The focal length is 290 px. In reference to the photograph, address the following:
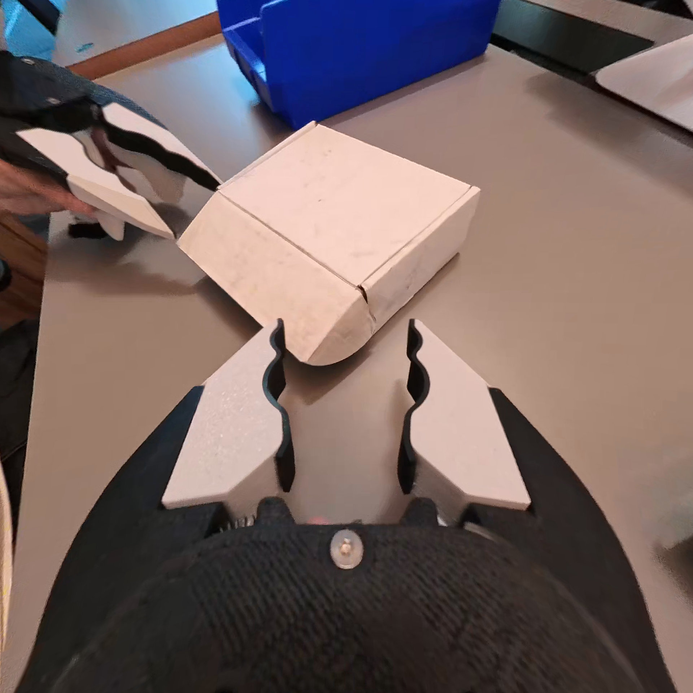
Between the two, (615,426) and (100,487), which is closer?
(615,426)

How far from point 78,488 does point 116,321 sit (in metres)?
0.129

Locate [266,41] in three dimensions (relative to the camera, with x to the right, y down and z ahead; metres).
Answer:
(-0.073, -0.280, 0.266)

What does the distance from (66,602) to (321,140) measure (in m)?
0.273

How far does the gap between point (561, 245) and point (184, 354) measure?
295 millimetres

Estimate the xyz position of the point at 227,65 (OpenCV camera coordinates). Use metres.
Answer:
(-0.189, -0.449, 0.464)

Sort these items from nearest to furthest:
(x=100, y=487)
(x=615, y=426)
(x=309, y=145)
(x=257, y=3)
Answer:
(x=615, y=426), (x=100, y=487), (x=309, y=145), (x=257, y=3)

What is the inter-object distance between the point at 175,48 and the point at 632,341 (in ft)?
2.655

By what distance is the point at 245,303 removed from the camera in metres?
0.183

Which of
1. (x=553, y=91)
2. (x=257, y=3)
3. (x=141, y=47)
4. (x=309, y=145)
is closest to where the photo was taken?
(x=309, y=145)

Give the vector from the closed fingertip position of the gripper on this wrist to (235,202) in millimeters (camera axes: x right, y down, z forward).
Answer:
(-79, -88, 54)

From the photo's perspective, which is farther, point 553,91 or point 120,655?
point 553,91

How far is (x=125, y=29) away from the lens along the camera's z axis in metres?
0.554

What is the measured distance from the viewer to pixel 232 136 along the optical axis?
0.358 meters

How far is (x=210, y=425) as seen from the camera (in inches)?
3.02

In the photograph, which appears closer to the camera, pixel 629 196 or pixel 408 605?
pixel 408 605

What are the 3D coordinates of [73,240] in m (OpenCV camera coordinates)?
(-0.285, -0.111, 0.304)

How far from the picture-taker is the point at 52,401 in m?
0.216

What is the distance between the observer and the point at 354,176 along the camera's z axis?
0.665 ft

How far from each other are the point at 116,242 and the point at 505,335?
365 mm

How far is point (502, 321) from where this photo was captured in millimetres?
197

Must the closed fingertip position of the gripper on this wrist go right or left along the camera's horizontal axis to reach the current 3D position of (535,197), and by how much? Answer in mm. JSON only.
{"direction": "right", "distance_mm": 158}

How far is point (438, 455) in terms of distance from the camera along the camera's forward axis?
0.070m

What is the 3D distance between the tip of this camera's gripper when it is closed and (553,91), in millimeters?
372

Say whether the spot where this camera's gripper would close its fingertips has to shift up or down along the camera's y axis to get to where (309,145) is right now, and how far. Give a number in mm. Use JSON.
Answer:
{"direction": "up", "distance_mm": 142}

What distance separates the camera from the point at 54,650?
0.042 m

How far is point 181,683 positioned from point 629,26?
25.05 inches
